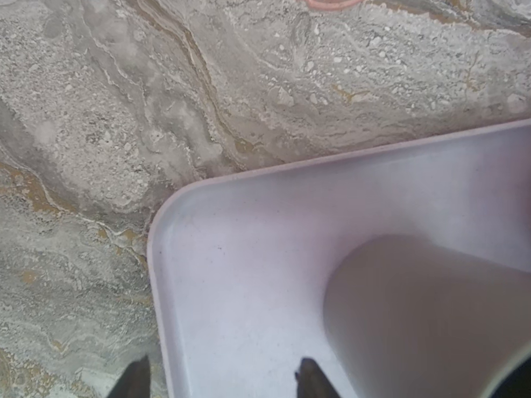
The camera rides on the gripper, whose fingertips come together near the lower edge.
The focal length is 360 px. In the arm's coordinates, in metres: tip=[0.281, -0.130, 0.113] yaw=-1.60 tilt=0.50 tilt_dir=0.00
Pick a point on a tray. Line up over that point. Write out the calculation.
Tray: pixel (250, 236)
Going straight down, the gripper lands at: (222, 278)
Gap right in the image ≈ 0.015 m
Gap up in the image ≈ 0.021 m
Image right, in the arm's axes = (cos(yaw), sin(yaw)) = (cos(-1.60), sin(-1.60)) = (-0.029, -1.000)
Image up, in the arm's axes = (-sin(yaw), cos(yaw)) = (1.000, -0.029)
Move = gap right * image right + gap up * image up = 0.015 * (-0.029, -1.000) + 0.021 * (1.000, -0.029) = (0.021, -0.016) m
Target = tip + move = (0.281, -0.130) + (0.021, -0.016) = (0.302, -0.146) m
Length of the move = sqrt(0.021^2 + (-0.016)^2) = 0.026 m
Lined up to begin with (within 0.02 m)? 0.026 >= 0.02, so no
